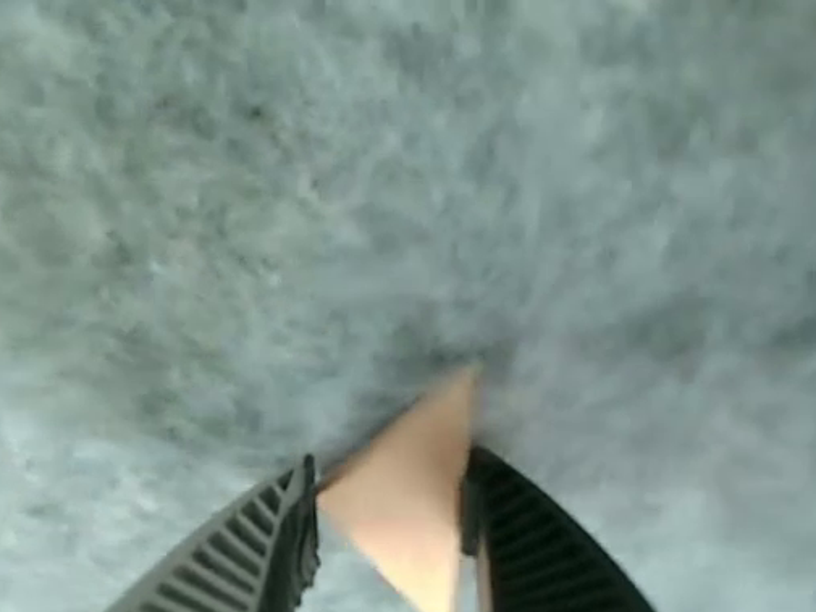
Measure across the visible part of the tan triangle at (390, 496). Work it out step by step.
True size ≈ 2.3 cm
Opposite edges: (319, 489), (459, 503)
Size in the image = √((459 − 319)² + (503 − 489)²) = 141 px
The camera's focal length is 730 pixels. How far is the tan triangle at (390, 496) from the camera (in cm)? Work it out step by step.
Distance from the camera = focal length × true size / size in the image = 730 × 2.3 / 141 = 11.9 cm
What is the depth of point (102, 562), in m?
0.127
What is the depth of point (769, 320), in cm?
11.5
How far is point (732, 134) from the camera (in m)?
0.101
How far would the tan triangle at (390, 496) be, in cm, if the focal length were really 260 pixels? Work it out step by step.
Distance from the camera = focal length × true size / size in the image = 260 × 2.3 / 141 = 4.2 cm
